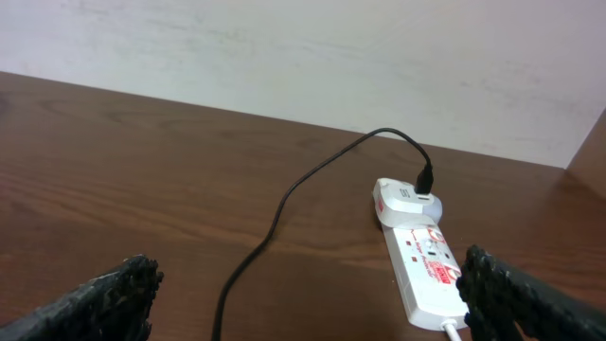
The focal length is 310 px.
The spot at x=130, y=100 and the pale wall located at x=303, y=57 sit about 0.336 metres from each other.
The spot at x=588, y=214 and the socket located at x=426, y=276 sit about 0.389 metres from each other.
The charger located at x=424, y=179 and the spot at x=55, y=185 sit about 0.423 metres from each other.
The spot at x=197, y=79 and the spot at x=155, y=222 sit about 0.346 metres from each other.
The spot at x=308, y=275 and the spot at x=299, y=265 sit about 0.014 metres from each other.
Relative to the camera, the charger located at x=424, y=179 sits at a depth of 0.343 metres.
From the lens, the spot at x=155, y=222 is about 0.327 metres away.
